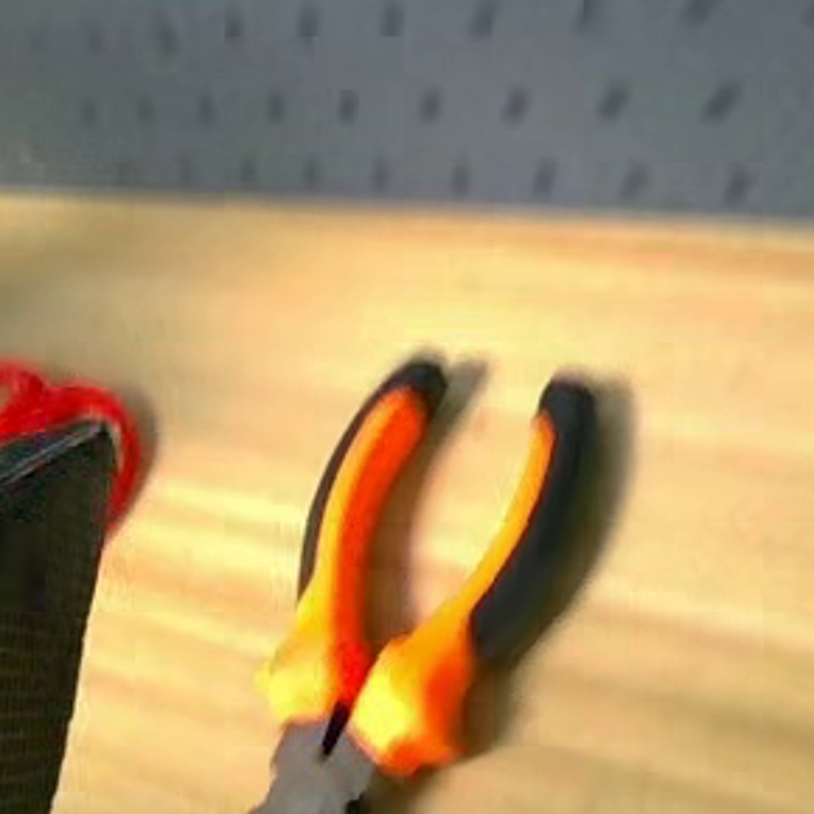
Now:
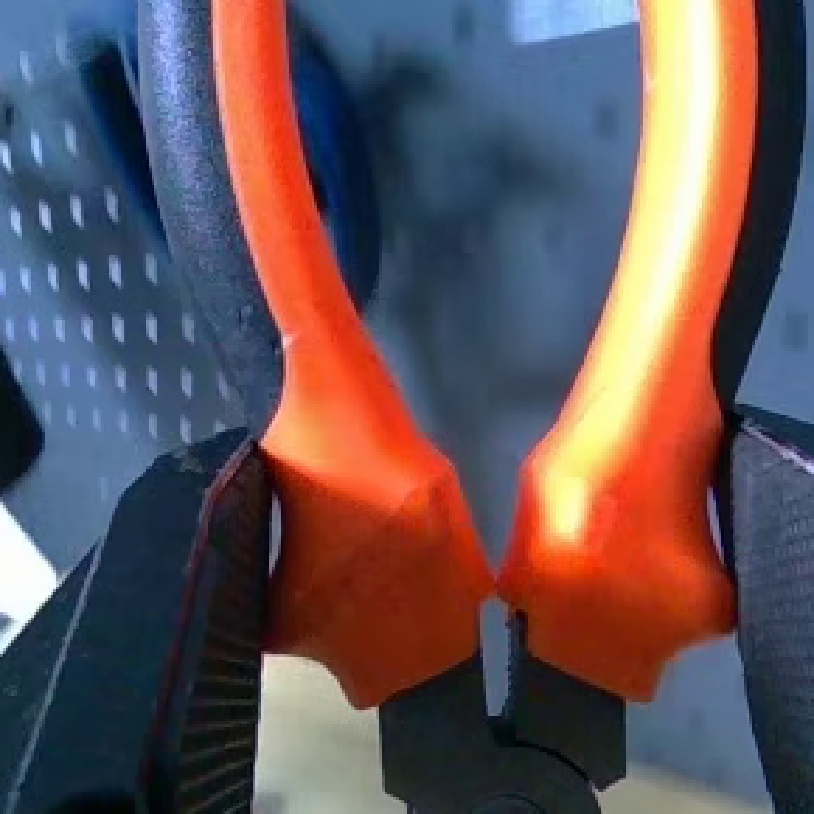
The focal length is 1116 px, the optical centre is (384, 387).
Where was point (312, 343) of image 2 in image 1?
moved
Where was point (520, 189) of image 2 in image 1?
out of view
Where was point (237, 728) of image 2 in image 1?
on the gripper
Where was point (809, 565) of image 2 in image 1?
on the gripper
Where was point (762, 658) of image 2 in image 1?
on the gripper
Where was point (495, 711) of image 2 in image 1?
on the gripper
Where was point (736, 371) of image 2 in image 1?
on the gripper
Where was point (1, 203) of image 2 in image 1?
out of view
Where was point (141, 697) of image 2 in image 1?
on the gripper
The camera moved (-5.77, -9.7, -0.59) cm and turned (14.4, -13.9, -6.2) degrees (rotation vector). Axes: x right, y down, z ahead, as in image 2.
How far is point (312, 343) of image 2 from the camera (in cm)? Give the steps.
Same point in image 1: it moved, so can't triangulate
Depth ≈ 9.2 cm
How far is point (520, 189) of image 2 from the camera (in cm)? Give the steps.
Same point in image 1: out of view, so can't triangulate
Depth ≈ 26.4 cm
